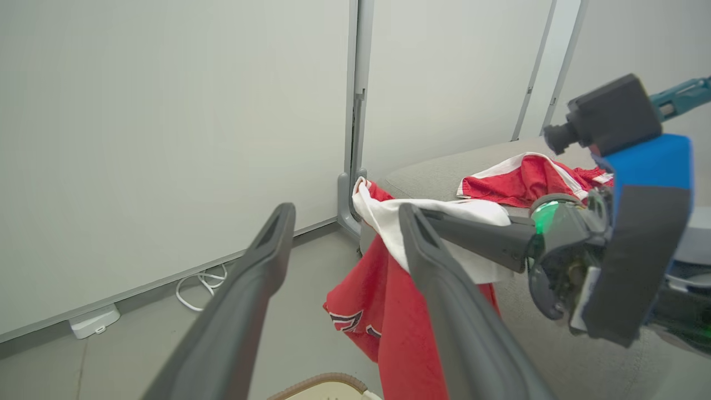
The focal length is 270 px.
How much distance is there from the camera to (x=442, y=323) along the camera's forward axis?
0.063 m

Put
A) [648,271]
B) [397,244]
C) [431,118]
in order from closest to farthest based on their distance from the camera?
[648,271] → [397,244] → [431,118]

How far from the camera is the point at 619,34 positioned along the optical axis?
39.12 inches

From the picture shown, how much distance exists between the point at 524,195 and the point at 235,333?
1.753ft

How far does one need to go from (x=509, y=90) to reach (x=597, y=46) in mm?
366

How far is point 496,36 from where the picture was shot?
1075mm

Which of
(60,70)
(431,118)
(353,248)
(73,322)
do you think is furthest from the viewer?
(431,118)

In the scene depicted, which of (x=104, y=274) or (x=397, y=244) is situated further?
(x=104, y=274)

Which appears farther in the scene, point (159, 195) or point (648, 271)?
point (159, 195)

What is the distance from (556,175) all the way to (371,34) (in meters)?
0.599

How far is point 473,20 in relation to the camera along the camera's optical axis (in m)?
0.965

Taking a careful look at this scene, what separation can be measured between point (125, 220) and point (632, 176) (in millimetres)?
780

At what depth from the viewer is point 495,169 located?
0.540 meters

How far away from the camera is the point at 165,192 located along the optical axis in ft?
1.980

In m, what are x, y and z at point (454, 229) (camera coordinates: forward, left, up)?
(0.164, -0.060, -0.022)

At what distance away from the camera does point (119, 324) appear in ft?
2.079

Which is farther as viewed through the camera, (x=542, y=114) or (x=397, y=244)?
(x=542, y=114)

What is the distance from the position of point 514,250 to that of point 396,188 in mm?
471

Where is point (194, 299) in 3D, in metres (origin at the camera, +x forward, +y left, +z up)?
(0.716, 0.436, -0.289)

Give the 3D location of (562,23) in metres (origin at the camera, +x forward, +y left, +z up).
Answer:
(1.169, -0.930, 0.764)

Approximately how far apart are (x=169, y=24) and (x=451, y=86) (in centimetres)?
91.5

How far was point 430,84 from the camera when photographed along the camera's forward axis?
0.972m

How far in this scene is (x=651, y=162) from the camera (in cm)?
10.2
